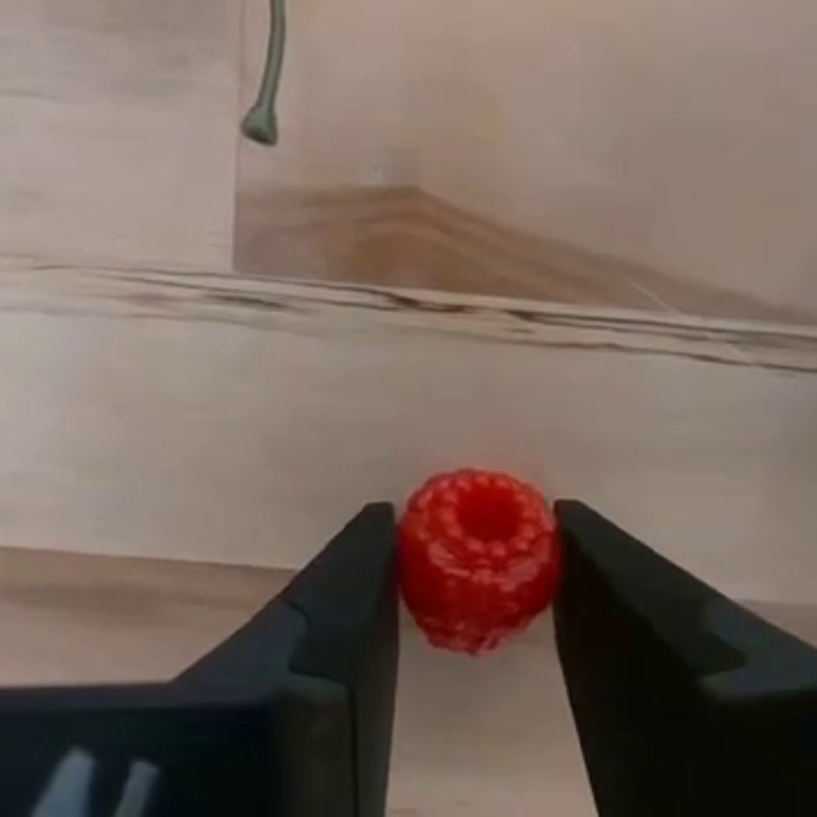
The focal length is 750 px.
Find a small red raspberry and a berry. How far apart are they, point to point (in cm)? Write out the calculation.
Small red raspberry: at (474, 556), depth: about 9.5 cm
Berry: at (422, 563), depth: about 9.7 cm
Offset in the image plane: about 0.7 cm
Depth offset = 9.7 - 9.5 = 0.2 cm
Distance = sqrt(offset in the image plane^2 + depth offset^2) = sqrt(0.7^2 + 0.2^2) = 0.7 cm
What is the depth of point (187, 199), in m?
0.100
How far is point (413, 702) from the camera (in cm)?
12.2
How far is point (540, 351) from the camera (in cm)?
10.7
